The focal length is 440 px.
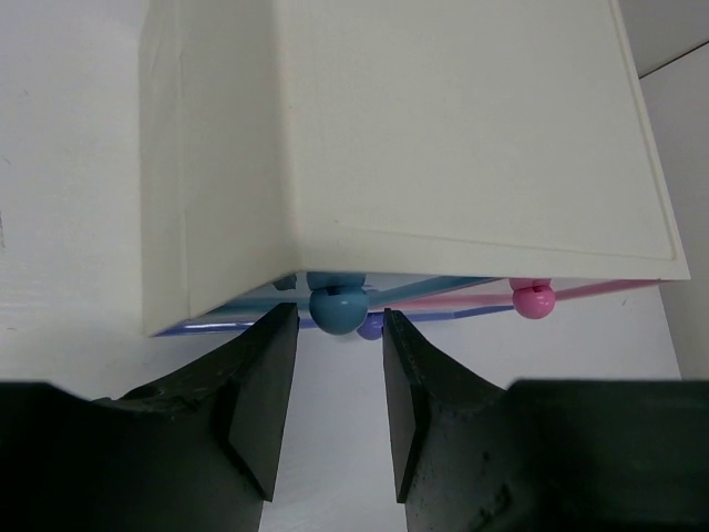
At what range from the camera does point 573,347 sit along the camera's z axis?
444 millimetres

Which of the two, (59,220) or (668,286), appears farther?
(668,286)

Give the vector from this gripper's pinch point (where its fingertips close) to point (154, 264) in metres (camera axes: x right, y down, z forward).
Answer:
(-0.086, -0.019, 0.051)

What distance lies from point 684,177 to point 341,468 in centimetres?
67.6

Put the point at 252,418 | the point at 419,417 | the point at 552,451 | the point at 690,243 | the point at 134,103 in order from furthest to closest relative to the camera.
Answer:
1. the point at 690,243
2. the point at 134,103
3. the point at 252,418
4. the point at 419,417
5. the point at 552,451

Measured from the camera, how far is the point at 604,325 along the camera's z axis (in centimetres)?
49.4

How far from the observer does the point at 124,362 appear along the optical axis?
0.205 metres

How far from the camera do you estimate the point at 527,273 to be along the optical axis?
137 mm

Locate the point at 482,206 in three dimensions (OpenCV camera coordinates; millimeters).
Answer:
(39, -19, 132)

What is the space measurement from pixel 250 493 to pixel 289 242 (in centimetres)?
5.4

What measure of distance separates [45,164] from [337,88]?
17.3cm

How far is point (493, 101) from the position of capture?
15.0 centimetres

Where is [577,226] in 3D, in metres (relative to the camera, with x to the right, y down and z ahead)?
(0.085, -0.017, 0.165)

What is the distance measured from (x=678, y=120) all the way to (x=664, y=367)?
37.1 centimetres

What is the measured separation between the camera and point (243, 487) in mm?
85

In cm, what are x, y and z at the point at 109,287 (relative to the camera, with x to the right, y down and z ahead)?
(-11.9, 0.8, 20.9)

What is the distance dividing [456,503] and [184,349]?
19.5 centimetres

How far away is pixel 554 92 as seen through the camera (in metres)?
0.181

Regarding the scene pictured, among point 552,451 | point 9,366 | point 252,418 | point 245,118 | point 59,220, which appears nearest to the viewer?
point 552,451

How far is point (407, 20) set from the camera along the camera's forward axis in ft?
0.429

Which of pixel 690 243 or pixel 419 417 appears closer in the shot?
pixel 419 417

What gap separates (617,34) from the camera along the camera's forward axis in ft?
0.818

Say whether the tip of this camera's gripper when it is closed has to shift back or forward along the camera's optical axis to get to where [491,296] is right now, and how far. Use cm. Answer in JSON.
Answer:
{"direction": "forward", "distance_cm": 6.9}

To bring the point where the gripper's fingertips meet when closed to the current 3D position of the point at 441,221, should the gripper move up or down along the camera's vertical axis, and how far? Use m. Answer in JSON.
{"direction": "up", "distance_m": 0.030}

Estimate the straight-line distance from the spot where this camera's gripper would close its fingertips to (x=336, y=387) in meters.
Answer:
0.133

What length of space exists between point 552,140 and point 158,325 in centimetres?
18.1

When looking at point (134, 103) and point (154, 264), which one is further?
point (134, 103)
